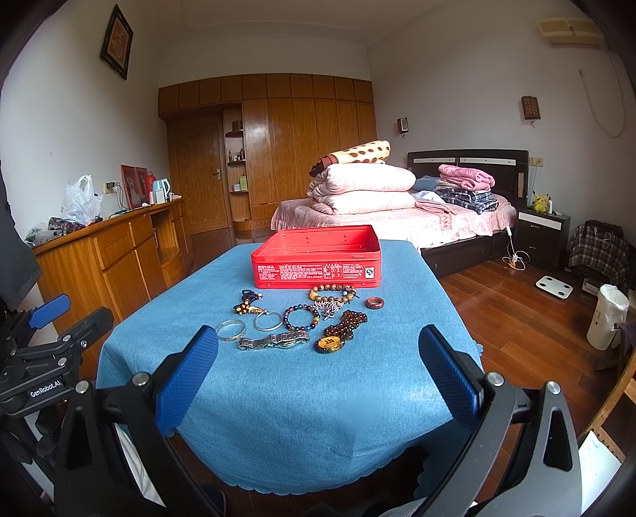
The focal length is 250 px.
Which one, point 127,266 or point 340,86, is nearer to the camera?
point 127,266

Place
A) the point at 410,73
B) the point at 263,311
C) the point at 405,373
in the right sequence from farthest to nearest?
the point at 410,73 > the point at 263,311 > the point at 405,373

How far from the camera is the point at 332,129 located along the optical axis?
141.98 inches

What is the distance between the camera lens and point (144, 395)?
0.056 m

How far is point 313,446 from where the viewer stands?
0.224 metres

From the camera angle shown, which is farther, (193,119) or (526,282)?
(193,119)

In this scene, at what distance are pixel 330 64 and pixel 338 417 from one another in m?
4.609

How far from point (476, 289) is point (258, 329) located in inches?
59.31

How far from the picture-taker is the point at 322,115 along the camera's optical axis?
11.368 ft

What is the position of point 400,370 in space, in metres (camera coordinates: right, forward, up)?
(0.090, 0.240, -0.121)

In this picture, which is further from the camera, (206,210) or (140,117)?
(206,210)

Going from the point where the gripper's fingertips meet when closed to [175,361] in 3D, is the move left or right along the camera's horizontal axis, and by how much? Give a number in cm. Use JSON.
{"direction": "left", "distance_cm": 5.6}

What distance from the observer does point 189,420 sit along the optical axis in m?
0.258

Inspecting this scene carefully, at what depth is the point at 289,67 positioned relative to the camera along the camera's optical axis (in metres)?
3.013

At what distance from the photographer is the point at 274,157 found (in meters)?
3.451

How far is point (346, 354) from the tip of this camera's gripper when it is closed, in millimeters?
168

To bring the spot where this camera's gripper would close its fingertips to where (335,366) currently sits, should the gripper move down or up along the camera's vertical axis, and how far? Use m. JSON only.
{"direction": "down", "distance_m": 0.083}

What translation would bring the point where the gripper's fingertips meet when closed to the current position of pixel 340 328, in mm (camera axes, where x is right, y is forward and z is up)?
(28, 188, -54)

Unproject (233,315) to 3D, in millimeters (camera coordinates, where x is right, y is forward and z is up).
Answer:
(-141, 382, -90)

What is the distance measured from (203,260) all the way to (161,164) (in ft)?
6.337

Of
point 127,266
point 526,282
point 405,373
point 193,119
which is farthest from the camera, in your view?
point 193,119

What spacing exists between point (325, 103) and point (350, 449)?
167.19 inches

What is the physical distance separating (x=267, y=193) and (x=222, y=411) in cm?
361.9

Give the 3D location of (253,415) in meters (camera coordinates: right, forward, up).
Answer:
(-0.075, 0.231, -0.177)

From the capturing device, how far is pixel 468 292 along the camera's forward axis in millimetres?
1337

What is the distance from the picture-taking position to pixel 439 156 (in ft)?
8.853

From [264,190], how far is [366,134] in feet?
6.648
